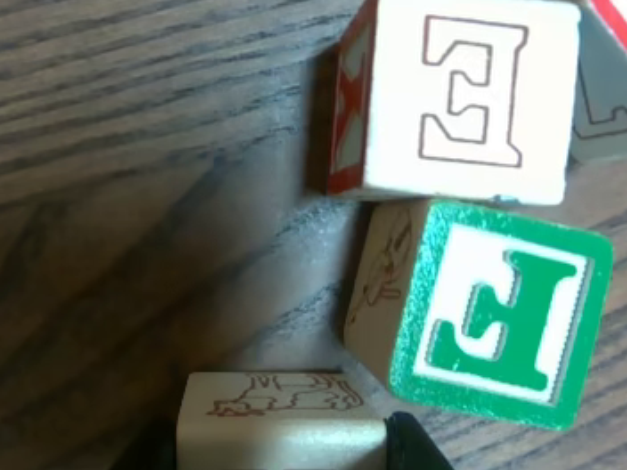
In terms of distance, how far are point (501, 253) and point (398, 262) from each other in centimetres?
1.5

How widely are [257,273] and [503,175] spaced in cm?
4.8

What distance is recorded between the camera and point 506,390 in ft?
0.282

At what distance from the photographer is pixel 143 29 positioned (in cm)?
10.6

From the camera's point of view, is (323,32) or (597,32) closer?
(597,32)

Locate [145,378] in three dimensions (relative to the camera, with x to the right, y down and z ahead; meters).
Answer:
(-0.032, 0.027, 0.108)

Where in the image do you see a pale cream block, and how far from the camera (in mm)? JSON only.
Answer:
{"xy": [280, 467], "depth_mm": 81}

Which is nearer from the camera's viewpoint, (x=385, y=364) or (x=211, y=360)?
(x=385, y=364)

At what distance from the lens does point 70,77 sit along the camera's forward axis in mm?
104

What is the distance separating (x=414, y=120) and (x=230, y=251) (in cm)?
4.5

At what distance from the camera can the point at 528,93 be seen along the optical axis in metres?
0.084

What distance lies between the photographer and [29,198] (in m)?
0.103

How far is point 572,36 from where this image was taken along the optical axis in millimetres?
85

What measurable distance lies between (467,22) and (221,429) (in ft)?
0.220

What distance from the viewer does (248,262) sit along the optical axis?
0.110 m

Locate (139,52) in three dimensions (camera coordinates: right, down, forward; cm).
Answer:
(-3.2, -3.4, 10.6)

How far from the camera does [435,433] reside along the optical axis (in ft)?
0.382
